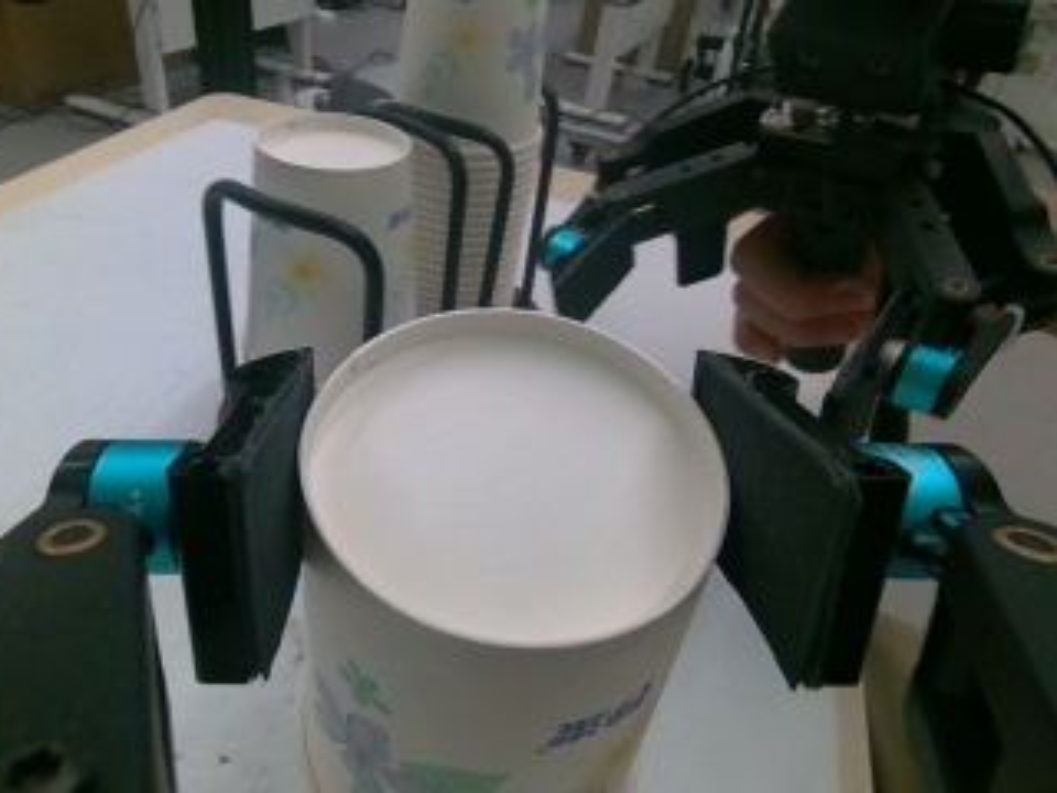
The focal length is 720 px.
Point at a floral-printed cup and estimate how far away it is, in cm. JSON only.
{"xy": [470, 41], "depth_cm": 28.1}
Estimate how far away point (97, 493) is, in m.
0.081
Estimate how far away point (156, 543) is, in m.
0.081
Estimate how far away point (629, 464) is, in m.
0.087
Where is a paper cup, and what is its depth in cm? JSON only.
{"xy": [510, 454], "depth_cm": 8.7}
